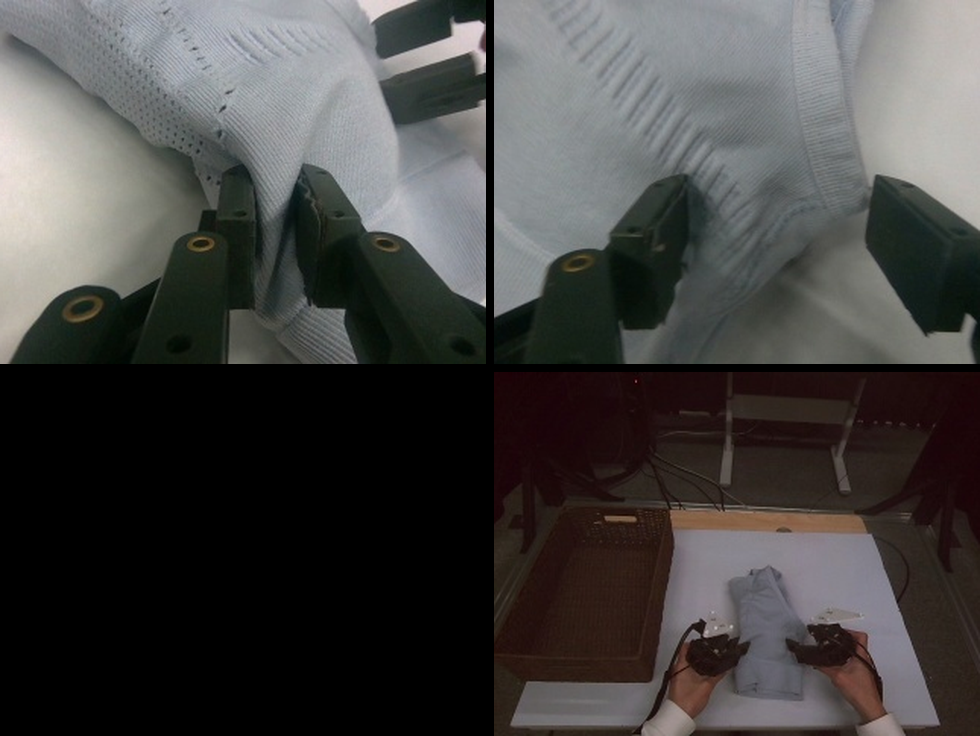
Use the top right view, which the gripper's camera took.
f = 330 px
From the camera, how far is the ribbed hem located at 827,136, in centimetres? Looking through the camera, the ribbed hem located at 827,136 is about 9.4 cm away.
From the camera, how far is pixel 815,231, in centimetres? Looking through the camera, pixel 815,231 is about 10.8 cm away.
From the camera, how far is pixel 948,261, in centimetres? Looking through the camera, pixel 948,261 is about 6.6 cm away.
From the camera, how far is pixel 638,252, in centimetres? Looking through the camera, pixel 638,252 is about 7.0 cm away.
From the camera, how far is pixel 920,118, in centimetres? Looking through the camera, pixel 920,118 is about 15.8 cm away.
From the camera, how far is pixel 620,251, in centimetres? Looking through the camera, pixel 620,251 is about 7.0 cm away.
